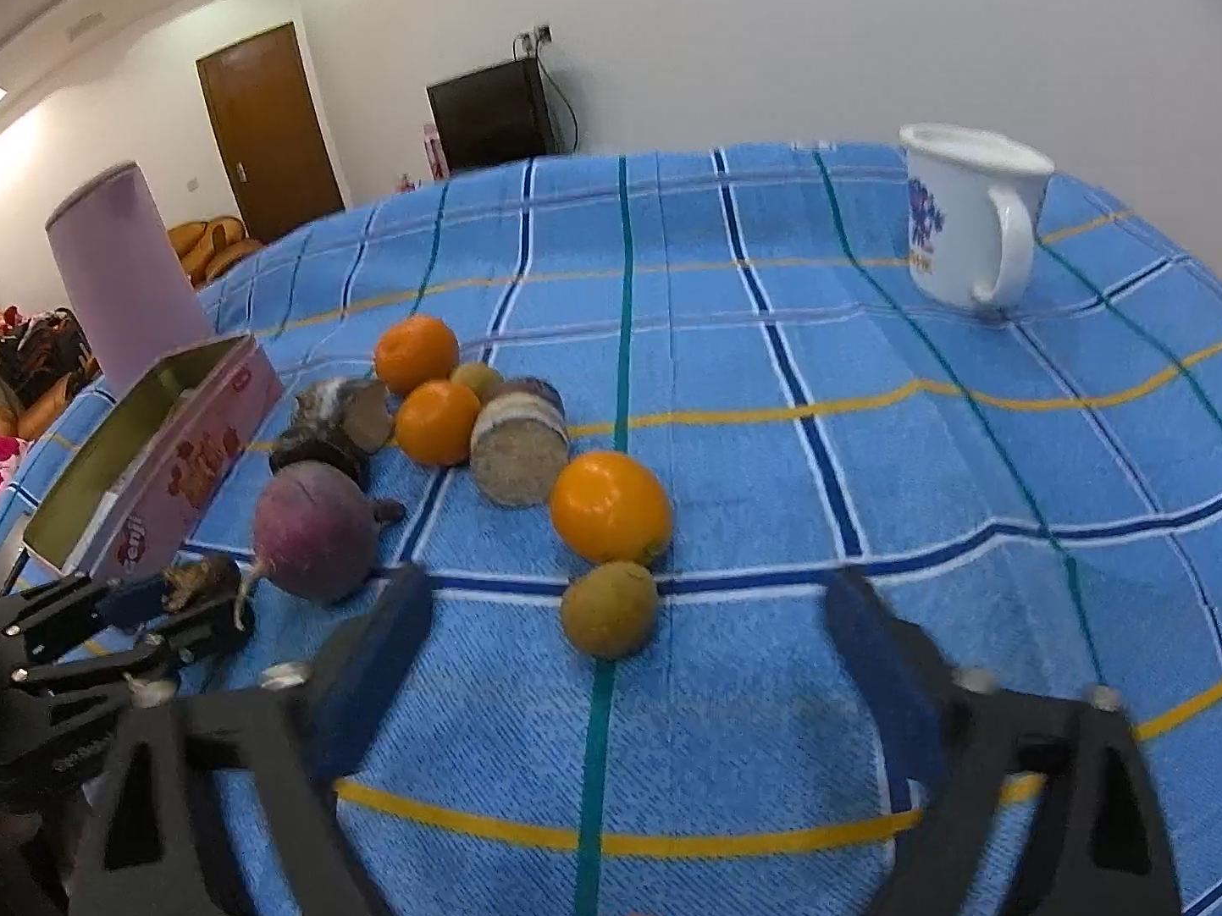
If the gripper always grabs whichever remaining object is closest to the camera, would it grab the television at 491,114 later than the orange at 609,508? Yes.
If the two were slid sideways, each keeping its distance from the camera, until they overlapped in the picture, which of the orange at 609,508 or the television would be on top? The orange.
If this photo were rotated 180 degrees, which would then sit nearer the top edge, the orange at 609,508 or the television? The orange.
